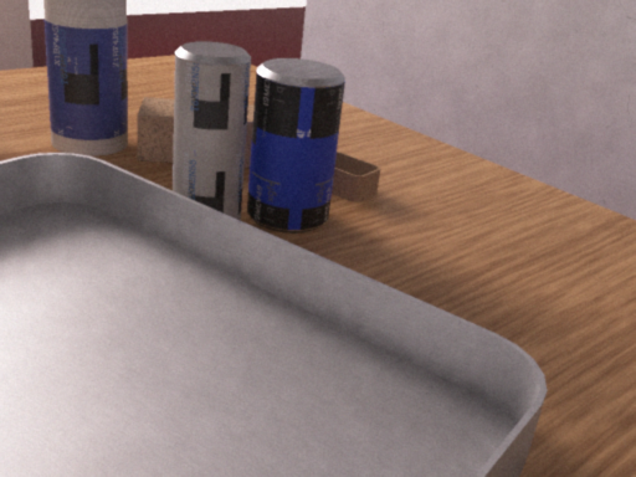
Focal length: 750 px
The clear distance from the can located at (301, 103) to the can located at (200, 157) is 0.7 centimeters.
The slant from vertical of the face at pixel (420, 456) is 90 degrees.
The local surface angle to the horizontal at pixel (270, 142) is 90 degrees.
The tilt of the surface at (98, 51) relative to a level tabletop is 90 degrees.
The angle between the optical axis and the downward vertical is 64 degrees.
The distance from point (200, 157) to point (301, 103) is 8.1 centimeters.
